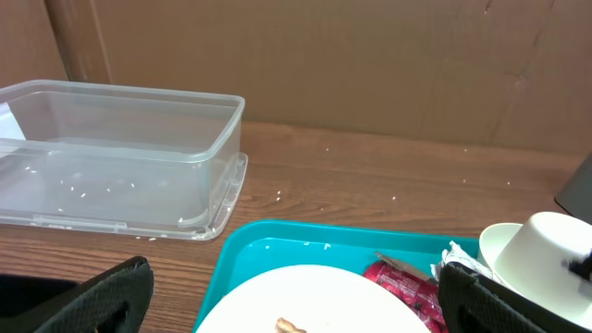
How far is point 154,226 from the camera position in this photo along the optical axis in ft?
1.097

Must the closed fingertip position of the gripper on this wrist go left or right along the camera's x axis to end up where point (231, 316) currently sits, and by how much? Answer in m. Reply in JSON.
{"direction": "left", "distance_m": 0.049}

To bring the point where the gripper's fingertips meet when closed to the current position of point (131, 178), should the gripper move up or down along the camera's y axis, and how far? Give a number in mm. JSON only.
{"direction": "up", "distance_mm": 23}

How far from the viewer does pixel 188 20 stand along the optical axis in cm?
54.9

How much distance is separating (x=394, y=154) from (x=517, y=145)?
271mm

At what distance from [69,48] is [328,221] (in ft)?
2.067

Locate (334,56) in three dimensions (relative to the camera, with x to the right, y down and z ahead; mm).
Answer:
(69, -202, 549)

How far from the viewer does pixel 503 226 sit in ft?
1.012

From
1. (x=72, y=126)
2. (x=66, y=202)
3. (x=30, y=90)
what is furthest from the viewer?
(x=72, y=126)

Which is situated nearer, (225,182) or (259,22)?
(225,182)

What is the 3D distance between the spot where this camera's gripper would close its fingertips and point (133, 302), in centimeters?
4.7

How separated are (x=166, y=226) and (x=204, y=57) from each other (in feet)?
1.219

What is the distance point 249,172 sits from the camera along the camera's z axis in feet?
1.503

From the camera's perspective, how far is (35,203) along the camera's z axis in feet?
1.084

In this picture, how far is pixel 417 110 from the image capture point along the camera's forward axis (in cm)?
58.1

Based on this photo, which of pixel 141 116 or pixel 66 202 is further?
pixel 141 116

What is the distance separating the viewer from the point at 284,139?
566mm

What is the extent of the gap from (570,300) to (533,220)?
63mm

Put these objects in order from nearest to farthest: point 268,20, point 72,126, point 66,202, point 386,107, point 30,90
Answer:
point 66,202 < point 30,90 < point 72,126 < point 268,20 < point 386,107

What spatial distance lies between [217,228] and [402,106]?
424mm

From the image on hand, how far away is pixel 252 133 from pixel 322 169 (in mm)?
174

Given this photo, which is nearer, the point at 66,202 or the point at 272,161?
the point at 66,202

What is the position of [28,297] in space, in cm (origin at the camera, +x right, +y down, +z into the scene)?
(-23.3, 11.3, 25.8)

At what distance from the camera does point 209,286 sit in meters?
0.260

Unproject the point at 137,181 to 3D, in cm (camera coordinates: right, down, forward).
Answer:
(-16.2, 1.4, 30.3)

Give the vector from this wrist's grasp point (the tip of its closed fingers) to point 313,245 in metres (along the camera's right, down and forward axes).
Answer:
(0.019, 0.053, 0.237)

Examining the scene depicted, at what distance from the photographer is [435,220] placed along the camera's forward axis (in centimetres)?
38.9
